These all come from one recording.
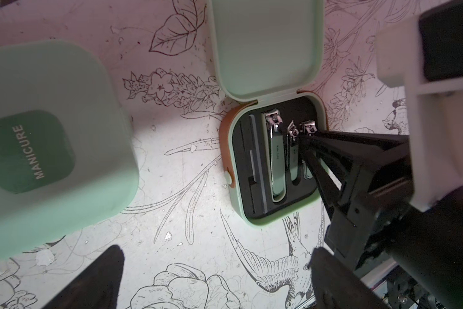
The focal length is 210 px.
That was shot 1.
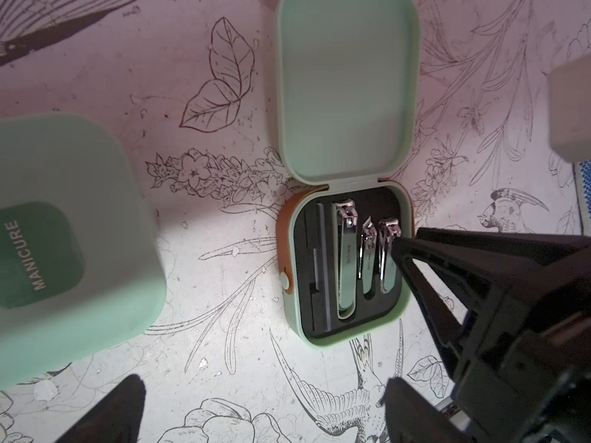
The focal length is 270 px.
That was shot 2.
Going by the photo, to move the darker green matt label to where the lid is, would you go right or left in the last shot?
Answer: right
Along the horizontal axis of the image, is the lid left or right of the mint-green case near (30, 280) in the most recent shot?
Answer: right
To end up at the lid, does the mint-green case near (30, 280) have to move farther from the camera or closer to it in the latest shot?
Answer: farther
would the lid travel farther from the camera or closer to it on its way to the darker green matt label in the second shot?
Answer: closer
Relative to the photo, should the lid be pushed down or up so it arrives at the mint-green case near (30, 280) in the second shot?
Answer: down
